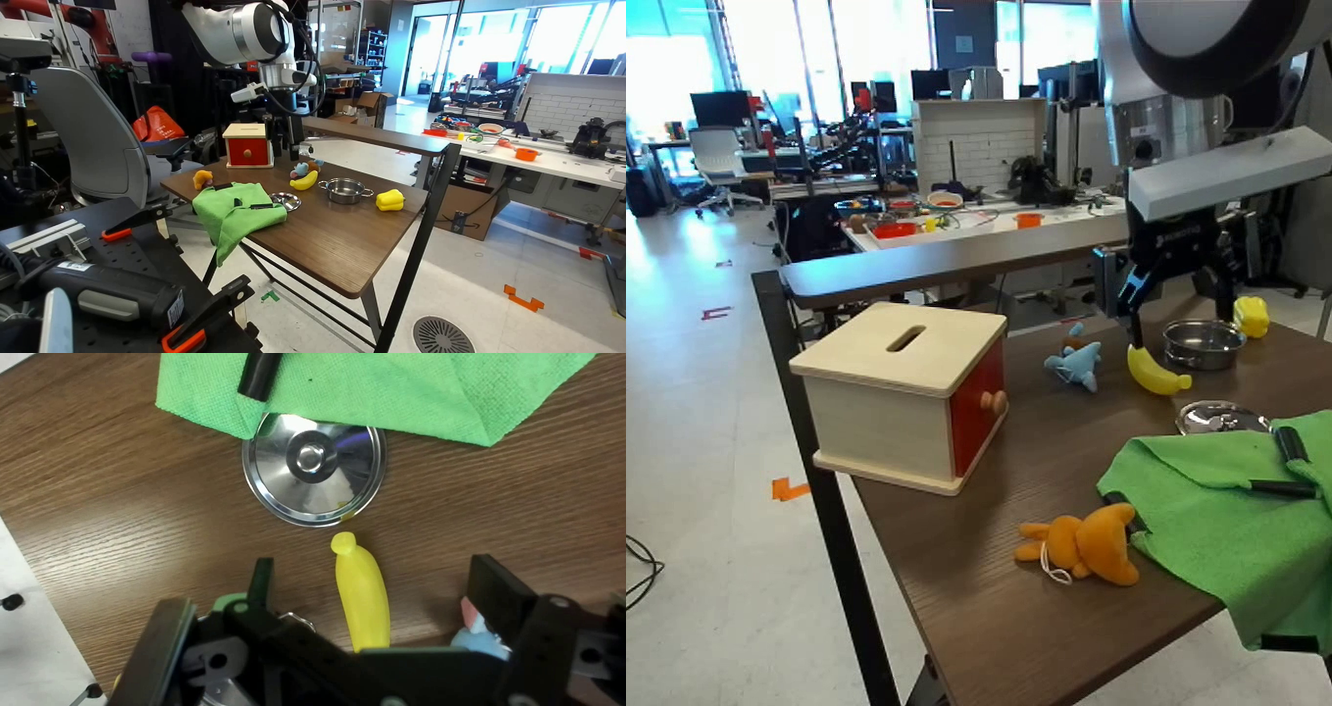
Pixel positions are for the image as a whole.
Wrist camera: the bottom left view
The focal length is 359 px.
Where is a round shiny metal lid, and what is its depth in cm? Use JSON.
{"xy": [313, 475], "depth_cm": 24.3}
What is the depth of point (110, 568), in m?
0.304
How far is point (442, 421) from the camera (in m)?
0.205
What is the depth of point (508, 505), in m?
0.226
